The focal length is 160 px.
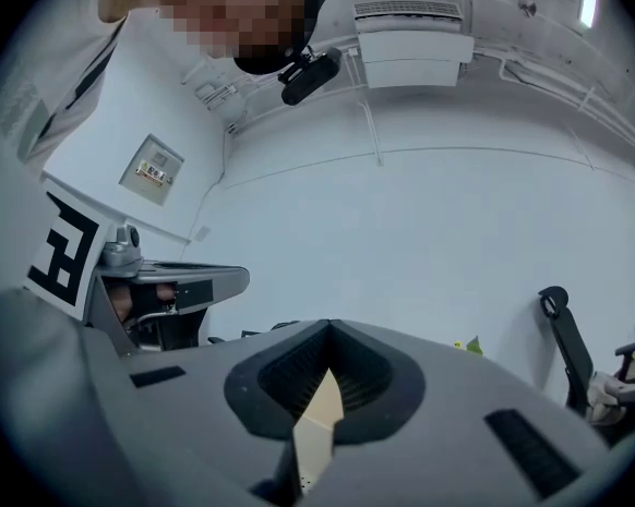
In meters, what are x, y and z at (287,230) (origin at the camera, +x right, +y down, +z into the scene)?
(-0.224, -0.170, 1.213)

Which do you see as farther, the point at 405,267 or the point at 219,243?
the point at 219,243

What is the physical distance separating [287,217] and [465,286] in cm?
125.1

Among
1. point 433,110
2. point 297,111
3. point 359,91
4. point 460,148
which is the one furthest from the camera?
point 297,111

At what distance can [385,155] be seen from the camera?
42.50 inches

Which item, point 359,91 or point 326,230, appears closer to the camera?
point 326,230

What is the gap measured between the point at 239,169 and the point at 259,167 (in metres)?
0.348

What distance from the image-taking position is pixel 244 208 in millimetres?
1486

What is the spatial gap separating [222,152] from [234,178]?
553 millimetres

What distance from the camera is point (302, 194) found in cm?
125.9

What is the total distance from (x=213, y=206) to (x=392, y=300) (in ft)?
6.541

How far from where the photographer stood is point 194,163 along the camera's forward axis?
1.517 meters

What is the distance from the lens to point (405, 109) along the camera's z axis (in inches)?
44.50

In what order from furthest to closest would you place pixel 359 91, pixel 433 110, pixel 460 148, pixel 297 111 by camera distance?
1. pixel 297 111
2. pixel 359 91
3. pixel 433 110
4. pixel 460 148

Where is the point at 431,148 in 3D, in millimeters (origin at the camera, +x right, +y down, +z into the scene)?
(860, -789, 950)

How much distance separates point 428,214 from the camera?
0.864m

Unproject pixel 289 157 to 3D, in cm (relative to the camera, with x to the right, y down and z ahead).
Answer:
(-28.1, -93.5, 145.8)

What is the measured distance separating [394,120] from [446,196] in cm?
91.3

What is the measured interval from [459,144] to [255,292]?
1.940m

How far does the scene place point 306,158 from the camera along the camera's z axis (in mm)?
1368

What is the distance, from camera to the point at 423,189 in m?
0.909

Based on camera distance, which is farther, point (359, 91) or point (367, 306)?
point (359, 91)

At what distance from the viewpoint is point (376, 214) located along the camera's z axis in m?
0.989
